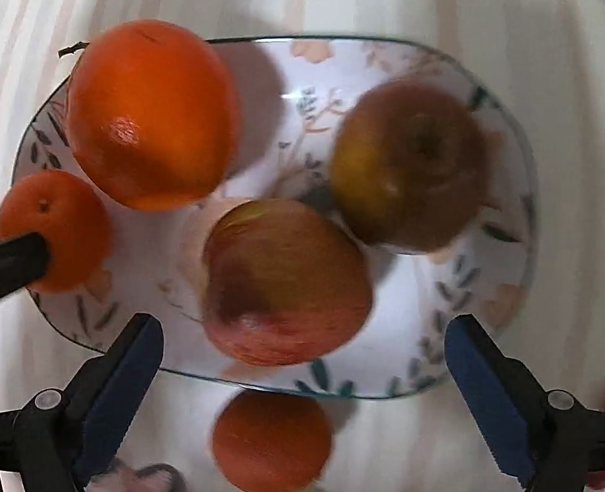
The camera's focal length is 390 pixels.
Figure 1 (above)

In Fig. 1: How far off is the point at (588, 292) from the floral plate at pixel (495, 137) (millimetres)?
101 millimetres
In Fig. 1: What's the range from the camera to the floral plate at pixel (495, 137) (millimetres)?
148 millimetres
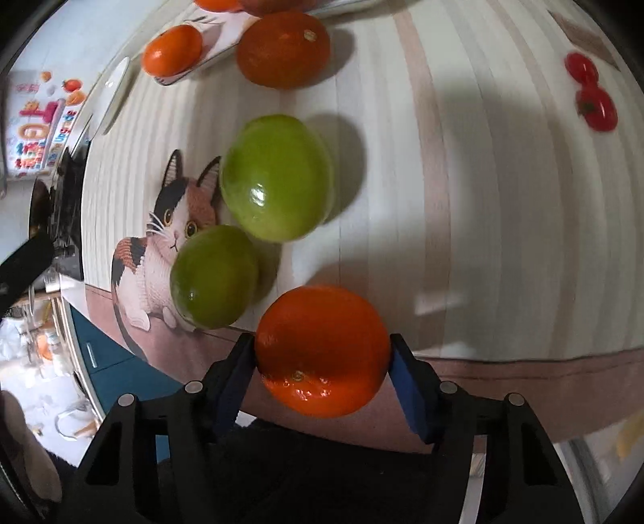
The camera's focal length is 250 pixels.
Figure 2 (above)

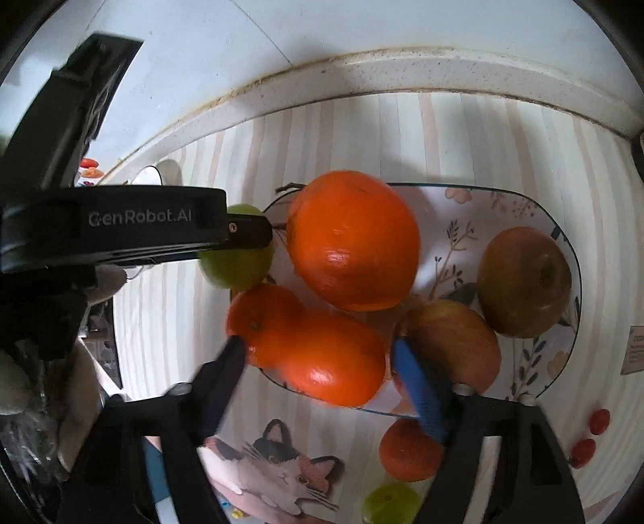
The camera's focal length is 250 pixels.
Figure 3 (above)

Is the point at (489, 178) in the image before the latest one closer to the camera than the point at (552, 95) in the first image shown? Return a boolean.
True
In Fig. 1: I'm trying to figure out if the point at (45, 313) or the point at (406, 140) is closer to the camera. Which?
The point at (406, 140)
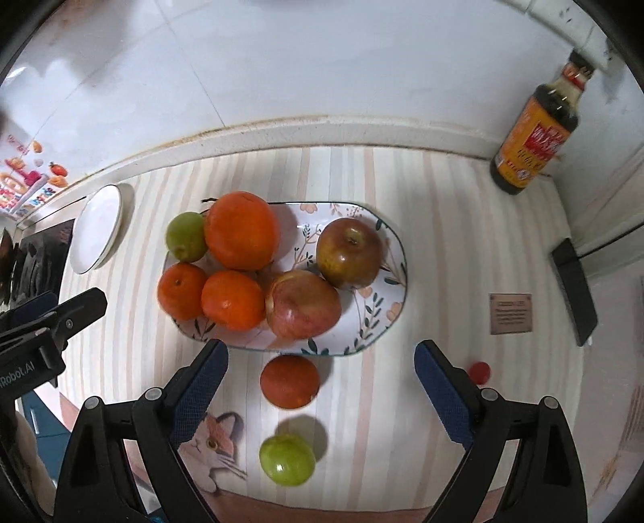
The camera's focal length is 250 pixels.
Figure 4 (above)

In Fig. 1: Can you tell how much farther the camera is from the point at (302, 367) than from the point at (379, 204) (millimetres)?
44 millimetres
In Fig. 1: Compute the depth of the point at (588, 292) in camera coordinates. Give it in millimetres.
165 millimetres
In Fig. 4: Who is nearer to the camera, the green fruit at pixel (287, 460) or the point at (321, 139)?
The green fruit at pixel (287, 460)
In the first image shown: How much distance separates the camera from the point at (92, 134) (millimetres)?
121 millimetres
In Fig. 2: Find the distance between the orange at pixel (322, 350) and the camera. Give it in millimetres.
90 millimetres
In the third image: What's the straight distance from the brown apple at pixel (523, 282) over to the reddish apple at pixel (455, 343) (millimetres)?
46 millimetres
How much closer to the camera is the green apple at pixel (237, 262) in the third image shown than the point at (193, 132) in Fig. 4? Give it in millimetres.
146 millimetres
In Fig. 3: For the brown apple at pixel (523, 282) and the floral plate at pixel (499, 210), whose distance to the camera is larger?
The floral plate
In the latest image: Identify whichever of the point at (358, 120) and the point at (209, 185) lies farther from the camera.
The point at (209, 185)
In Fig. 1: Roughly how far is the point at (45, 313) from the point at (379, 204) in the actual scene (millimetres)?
182 millimetres
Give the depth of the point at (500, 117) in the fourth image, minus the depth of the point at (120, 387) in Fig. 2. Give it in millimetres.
-447 millimetres
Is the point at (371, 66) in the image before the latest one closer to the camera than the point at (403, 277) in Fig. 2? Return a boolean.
False
